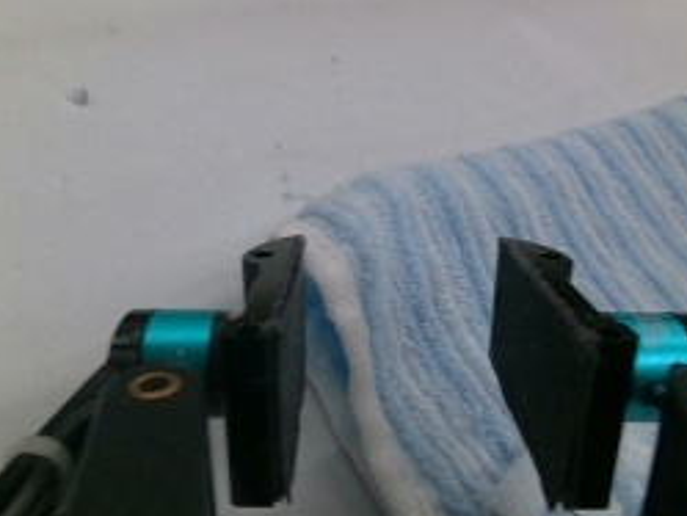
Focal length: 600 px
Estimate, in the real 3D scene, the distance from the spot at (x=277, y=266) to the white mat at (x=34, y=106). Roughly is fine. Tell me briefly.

That's roughly 10 cm.

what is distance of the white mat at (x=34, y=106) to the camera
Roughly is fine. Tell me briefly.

Estimated at 16 cm.

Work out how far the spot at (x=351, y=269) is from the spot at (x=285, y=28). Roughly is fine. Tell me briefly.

Close to 12 cm.

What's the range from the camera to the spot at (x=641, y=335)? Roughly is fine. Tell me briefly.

The spot at (x=641, y=335) sits about 8 cm away.

